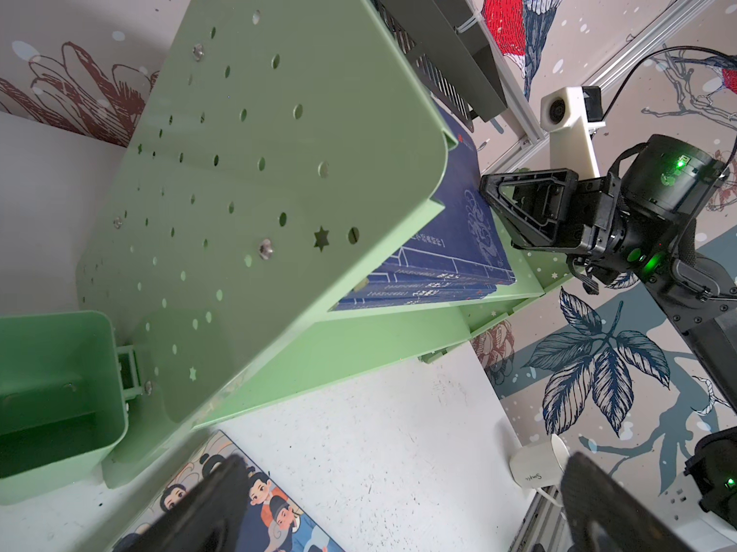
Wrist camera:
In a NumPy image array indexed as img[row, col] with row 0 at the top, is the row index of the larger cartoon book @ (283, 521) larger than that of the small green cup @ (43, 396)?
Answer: Yes
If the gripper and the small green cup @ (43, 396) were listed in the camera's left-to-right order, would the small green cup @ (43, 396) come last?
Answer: No
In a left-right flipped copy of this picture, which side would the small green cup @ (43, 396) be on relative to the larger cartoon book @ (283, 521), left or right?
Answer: Right
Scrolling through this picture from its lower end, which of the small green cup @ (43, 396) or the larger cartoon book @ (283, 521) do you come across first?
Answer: The larger cartoon book
